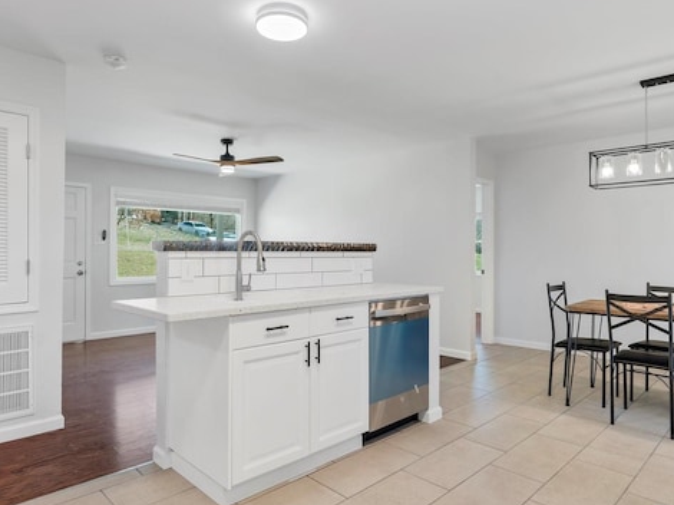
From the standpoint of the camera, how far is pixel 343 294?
2.78 meters

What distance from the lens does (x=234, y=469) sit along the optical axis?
87.5 inches

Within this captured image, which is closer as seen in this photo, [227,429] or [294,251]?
[227,429]

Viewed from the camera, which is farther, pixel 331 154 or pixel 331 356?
pixel 331 154

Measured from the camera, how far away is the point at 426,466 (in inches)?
105

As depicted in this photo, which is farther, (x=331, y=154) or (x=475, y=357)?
(x=331, y=154)

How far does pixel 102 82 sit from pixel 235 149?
257 cm

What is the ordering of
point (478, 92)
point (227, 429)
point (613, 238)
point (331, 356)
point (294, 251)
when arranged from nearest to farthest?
point (227, 429)
point (331, 356)
point (294, 251)
point (478, 92)
point (613, 238)

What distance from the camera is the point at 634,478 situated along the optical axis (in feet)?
8.26

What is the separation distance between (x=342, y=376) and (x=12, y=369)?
2138mm

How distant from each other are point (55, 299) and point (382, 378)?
227cm

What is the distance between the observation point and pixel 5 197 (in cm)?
302

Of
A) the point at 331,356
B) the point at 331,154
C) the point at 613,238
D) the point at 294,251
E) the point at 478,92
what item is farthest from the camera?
the point at 331,154

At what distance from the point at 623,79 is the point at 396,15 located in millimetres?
2019

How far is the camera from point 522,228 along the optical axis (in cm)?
591

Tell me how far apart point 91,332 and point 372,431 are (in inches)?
200

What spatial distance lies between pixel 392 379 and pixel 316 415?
2.19 feet

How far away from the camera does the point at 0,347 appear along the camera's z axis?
3010 mm

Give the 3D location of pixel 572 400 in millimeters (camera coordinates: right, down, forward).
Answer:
(1918, 1203, 3817)

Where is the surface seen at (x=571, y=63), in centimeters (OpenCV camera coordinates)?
(162, -131, 322)

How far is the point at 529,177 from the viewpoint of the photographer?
5834mm

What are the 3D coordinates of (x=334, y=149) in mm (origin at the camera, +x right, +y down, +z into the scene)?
(-24, -1332, 6078)

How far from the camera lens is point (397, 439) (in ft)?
9.99
